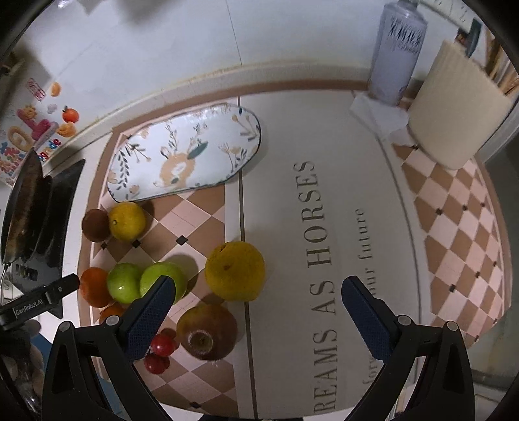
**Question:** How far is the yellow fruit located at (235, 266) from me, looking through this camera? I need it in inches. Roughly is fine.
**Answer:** 7 in

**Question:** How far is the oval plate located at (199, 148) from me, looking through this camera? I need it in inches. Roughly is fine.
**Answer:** 12 in

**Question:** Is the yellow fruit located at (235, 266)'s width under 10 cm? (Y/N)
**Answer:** Y

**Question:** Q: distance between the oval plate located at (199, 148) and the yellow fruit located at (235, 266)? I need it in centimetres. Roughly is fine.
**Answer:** 21 cm

